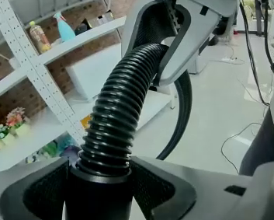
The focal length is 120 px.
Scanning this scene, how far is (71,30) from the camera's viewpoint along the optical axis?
521mm

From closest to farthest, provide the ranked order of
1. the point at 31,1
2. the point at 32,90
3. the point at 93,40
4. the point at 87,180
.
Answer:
the point at 87,180, the point at 31,1, the point at 32,90, the point at 93,40

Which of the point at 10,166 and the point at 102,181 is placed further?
the point at 10,166

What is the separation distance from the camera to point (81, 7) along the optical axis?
0.93 m

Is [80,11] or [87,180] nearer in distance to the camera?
[87,180]

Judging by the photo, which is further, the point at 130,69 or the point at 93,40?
the point at 93,40

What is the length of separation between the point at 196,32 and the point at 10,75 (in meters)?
0.72

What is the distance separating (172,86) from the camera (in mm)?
1339

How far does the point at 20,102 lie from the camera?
82.2 centimetres

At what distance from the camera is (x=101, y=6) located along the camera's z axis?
1072 millimetres

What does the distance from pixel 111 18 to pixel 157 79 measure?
791mm

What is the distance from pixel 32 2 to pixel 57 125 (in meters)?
0.91

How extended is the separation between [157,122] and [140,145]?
320 mm

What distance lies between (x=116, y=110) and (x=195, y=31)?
11.0 centimetres

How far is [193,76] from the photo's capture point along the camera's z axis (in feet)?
5.75

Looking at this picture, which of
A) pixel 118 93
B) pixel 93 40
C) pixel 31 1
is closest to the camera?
pixel 118 93

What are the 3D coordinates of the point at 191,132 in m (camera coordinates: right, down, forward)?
(0.497, 0.203, 1.098)

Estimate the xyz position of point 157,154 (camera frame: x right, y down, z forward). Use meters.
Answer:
(0.190, 0.377, 1.032)

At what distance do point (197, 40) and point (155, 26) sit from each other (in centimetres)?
7.4

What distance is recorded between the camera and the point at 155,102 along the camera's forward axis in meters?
1.31

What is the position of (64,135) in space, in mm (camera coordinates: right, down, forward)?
(-767, 297, 1098)

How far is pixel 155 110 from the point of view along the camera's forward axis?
48.32 inches

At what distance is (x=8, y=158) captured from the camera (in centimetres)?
47.7
